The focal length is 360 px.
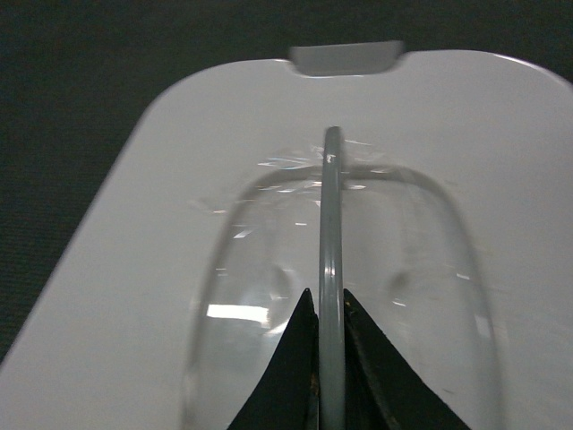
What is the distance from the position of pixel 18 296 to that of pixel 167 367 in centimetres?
7.5

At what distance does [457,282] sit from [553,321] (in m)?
0.029

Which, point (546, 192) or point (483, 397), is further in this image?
point (546, 192)

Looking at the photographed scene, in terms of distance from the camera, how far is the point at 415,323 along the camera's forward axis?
11.8cm

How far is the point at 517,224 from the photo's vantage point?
13.2 centimetres

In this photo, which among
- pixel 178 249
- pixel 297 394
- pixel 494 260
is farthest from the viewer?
pixel 178 249

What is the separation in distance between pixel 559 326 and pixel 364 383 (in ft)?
0.266

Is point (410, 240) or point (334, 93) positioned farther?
point (334, 93)

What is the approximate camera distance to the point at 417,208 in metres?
0.144

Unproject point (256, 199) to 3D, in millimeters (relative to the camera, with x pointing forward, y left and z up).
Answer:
(162, 17, 11)

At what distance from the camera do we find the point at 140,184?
18.0 cm

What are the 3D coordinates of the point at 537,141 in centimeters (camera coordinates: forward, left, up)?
(15.5, -10.5, 3.6)

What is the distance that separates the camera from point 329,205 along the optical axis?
0.296 feet

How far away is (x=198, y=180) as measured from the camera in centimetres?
17.4

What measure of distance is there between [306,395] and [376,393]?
12mm

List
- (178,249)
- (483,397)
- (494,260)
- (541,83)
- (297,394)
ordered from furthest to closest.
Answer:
(541,83) → (178,249) → (494,260) → (483,397) → (297,394)

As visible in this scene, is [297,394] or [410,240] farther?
[410,240]

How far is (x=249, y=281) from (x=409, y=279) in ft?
0.192

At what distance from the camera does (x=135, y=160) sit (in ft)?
0.628

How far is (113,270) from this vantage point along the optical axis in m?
0.151

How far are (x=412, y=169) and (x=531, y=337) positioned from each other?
78mm

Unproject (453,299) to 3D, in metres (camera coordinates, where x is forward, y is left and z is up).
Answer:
(0.120, -0.053, -0.026)

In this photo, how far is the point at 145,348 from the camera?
0.130 metres
